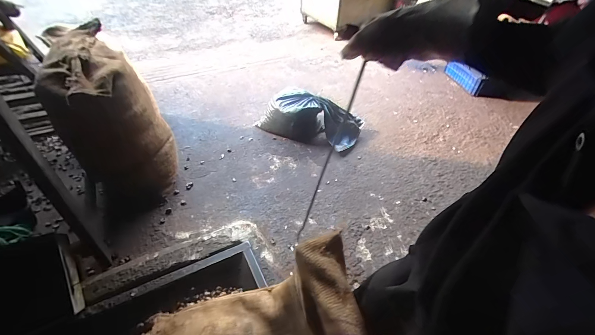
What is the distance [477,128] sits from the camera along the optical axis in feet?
6.200

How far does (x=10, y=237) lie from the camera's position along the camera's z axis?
3.693ft

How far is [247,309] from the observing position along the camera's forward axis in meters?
1.050

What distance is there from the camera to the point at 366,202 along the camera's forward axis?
1.528 meters

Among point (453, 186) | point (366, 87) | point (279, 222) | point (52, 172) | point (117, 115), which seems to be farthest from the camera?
point (366, 87)

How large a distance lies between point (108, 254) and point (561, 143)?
4.736ft

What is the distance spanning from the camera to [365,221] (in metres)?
1.438

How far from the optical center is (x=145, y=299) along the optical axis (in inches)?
41.94

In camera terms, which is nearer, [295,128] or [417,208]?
[417,208]

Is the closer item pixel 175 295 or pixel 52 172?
pixel 52 172

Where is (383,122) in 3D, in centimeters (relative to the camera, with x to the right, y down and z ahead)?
(60.5, -31.4, 195.1)

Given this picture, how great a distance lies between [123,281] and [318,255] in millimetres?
819

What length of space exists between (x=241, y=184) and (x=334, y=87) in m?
1.223

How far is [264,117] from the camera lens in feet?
5.877

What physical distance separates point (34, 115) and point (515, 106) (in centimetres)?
293.2

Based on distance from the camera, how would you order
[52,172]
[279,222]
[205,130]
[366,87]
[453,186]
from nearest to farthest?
1. [52,172]
2. [279,222]
3. [453,186]
4. [205,130]
5. [366,87]

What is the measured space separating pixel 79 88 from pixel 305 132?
118.0cm

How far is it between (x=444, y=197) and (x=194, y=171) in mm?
1409

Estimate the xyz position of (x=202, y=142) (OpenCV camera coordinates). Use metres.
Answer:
(-0.603, -0.159, 1.755)

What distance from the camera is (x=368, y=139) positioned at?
1.840m

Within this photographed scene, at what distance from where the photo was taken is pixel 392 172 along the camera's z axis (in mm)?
1674

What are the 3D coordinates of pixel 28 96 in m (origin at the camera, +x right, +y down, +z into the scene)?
(-1.114, -0.293, 1.149)

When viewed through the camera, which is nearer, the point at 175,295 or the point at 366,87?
the point at 175,295
